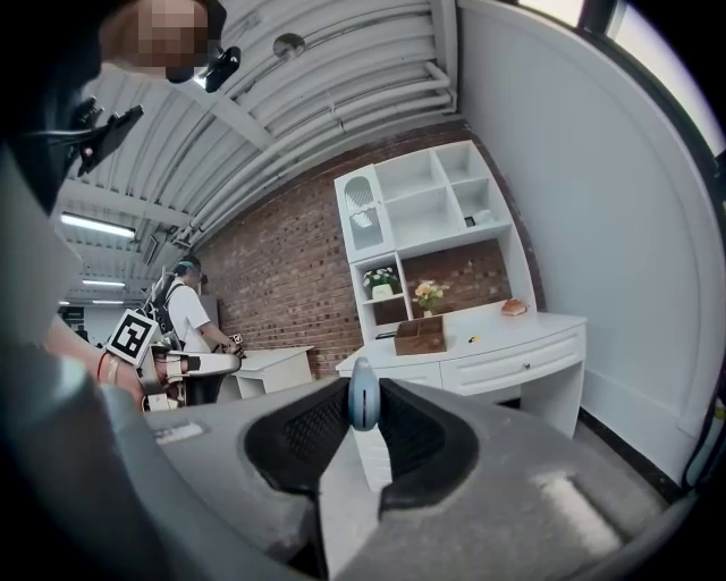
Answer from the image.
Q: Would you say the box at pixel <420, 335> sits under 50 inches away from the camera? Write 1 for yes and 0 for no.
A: 1
